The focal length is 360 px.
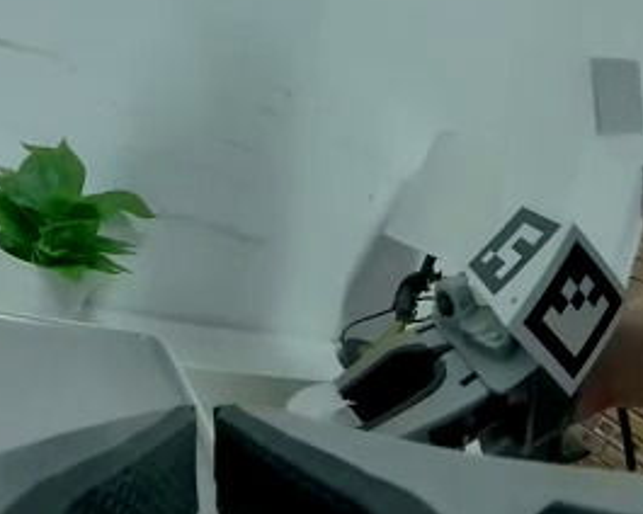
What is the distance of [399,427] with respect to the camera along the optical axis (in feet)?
0.69

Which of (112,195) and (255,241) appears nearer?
(112,195)

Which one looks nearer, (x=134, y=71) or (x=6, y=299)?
(x=6, y=299)

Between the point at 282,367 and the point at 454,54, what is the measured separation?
1.994 feet

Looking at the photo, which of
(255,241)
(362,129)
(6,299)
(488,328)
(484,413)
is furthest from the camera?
(362,129)

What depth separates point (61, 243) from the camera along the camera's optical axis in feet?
0.84

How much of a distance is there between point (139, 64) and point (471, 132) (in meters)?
0.62

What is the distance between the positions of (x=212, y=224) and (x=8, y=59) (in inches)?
12.98

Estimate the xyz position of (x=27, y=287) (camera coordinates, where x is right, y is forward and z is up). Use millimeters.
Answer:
(-249, 249, -31)

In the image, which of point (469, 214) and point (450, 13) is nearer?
point (469, 214)

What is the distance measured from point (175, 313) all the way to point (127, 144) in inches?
9.77

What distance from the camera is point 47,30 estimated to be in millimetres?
282

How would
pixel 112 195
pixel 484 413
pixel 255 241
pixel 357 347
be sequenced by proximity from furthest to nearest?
1. pixel 357 347
2. pixel 255 241
3. pixel 112 195
4. pixel 484 413

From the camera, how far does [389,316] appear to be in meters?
0.70

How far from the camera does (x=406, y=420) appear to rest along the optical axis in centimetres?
21.2

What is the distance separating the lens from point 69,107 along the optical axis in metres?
0.33

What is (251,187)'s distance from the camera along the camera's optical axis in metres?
0.49

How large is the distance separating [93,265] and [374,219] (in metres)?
0.47

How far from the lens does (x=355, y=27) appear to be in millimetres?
501

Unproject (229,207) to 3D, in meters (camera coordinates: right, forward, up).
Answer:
(-0.122, 0.482, 0.067)

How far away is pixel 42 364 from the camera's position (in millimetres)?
175

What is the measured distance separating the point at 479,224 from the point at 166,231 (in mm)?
433

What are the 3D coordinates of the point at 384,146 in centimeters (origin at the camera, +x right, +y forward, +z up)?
(10.6, 59.9, 17.6)
